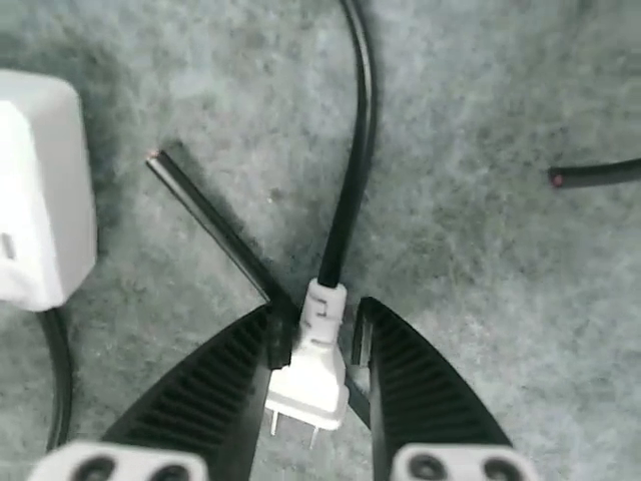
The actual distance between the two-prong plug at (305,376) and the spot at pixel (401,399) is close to four centimetres.
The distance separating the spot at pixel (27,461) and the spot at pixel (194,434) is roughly fourteen centimetres.
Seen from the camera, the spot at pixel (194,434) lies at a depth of eight centimetres.
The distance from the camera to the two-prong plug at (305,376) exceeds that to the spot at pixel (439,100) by two centimetres.
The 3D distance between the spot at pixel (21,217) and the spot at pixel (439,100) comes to eleven centimetres.
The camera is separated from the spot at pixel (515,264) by thirteen centimetres.
